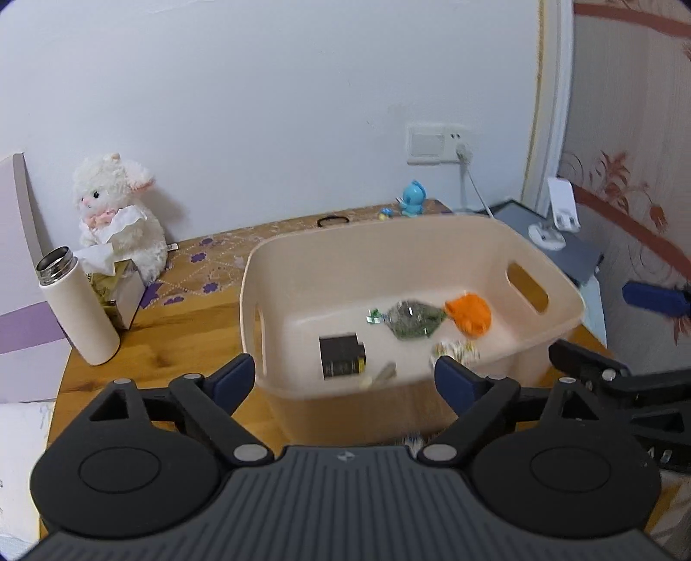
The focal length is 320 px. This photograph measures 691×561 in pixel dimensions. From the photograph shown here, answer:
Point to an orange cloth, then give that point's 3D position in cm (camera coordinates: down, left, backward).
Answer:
[470,313], at (4.0, -15.1, -37.4)

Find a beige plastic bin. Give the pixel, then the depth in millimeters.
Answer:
(471, 242), 385 millimeters

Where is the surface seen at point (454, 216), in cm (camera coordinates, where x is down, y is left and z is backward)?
(-7.7, -13.0, -36.9)

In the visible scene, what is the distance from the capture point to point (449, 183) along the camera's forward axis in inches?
28.42

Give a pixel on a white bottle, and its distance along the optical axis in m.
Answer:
(80, 307), 0.286 m

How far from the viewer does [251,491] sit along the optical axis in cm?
4.7

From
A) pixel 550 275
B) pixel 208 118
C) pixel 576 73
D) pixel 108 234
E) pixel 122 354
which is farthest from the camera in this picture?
pixel 576 73

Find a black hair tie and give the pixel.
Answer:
[333,221]

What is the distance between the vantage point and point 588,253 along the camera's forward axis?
60.3 cm

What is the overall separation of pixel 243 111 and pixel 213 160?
10.4 centimetres

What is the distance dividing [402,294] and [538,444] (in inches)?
14.16

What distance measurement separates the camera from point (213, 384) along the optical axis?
0.10 metres

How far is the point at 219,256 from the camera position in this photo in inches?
20.93

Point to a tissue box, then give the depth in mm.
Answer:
[117,289], 371 mm

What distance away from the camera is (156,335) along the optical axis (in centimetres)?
37.8

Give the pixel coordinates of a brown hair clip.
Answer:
[382, 373]

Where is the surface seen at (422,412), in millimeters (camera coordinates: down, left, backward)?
(100, -57, -226)

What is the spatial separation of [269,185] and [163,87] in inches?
11.16

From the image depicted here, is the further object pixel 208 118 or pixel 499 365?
pixel 208 118

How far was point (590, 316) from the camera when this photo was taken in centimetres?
56.6

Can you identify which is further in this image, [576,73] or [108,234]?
[576,73]

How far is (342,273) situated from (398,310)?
82mm

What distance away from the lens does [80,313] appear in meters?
0.29
